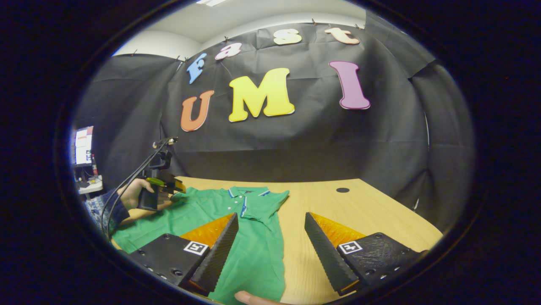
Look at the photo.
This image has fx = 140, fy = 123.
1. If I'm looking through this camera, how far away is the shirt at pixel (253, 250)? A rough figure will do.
0.20 m
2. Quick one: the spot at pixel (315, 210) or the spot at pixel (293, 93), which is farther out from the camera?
the spot at pixel (293, 93)
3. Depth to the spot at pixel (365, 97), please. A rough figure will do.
0.46 m
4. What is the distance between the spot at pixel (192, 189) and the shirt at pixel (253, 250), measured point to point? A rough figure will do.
0.46 m
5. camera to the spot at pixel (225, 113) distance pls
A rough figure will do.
0.69 m
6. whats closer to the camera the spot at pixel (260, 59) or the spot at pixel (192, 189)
the spot at pixel (192, 189)
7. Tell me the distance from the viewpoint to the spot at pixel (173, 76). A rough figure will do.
0.83 m
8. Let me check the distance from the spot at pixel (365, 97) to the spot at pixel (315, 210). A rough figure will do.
0.59 m
